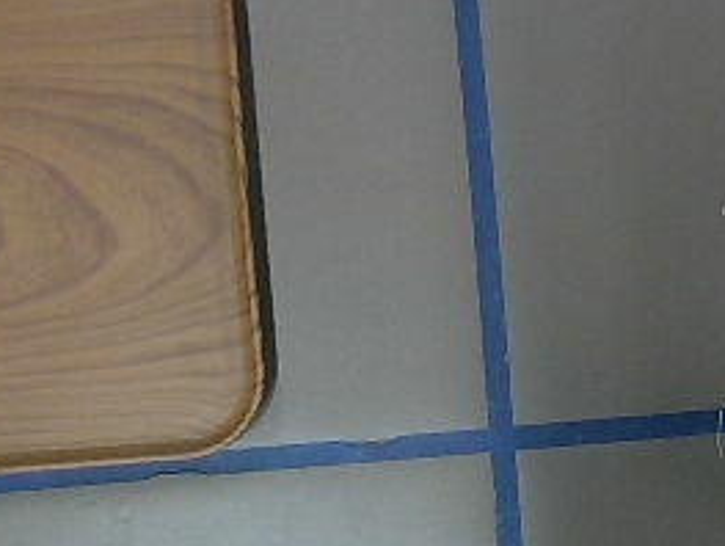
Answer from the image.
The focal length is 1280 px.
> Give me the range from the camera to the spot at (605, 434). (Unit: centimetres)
roughly 50.8 cm
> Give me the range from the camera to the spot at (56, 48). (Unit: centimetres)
roughly 54.3 cm
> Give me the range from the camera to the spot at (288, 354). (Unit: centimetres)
roughly 52.3 cm
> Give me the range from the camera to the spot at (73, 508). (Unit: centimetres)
roughly 52.6 cm
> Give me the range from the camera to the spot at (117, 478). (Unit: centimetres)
roughly 52.5 cm
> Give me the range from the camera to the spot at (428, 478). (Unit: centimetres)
roughly 51.3 cm
